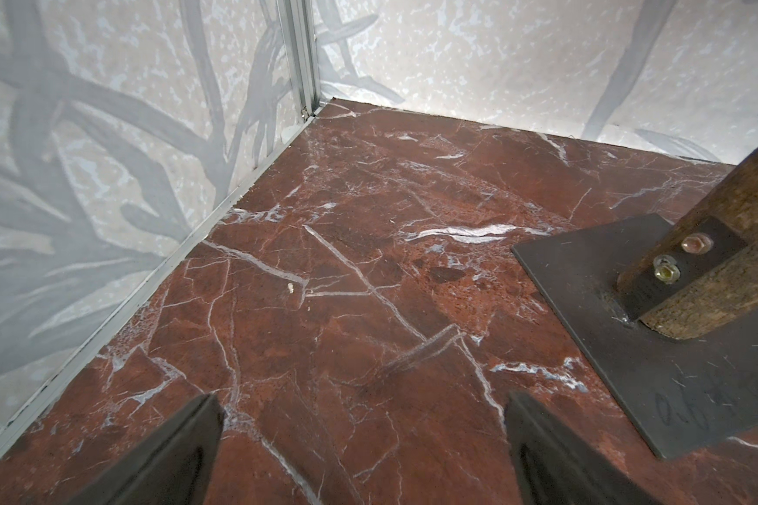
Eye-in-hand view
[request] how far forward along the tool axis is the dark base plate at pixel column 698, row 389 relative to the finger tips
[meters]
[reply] Roughly 0.054 meters.
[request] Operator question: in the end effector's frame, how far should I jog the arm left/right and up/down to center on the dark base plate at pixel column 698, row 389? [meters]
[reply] Go 0.199 meters right and 0.062 meters down.
